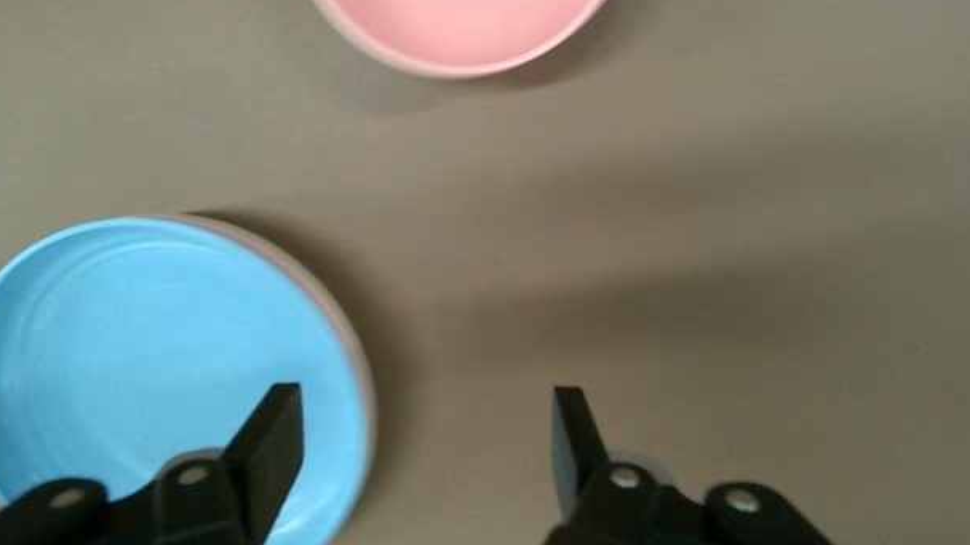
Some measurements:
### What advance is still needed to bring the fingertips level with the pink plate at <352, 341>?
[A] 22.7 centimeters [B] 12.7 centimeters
B

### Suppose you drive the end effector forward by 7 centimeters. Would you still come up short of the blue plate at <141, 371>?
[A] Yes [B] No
A

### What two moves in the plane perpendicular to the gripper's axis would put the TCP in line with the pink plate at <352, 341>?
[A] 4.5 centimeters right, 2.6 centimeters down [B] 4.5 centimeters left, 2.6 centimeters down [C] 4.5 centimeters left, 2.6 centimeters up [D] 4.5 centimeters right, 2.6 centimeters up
B

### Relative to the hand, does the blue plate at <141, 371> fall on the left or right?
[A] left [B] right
A

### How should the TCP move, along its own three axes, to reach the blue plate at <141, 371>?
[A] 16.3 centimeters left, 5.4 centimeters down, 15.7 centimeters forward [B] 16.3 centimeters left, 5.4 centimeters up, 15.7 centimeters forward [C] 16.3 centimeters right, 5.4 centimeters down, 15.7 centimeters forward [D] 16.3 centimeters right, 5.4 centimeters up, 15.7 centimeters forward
A

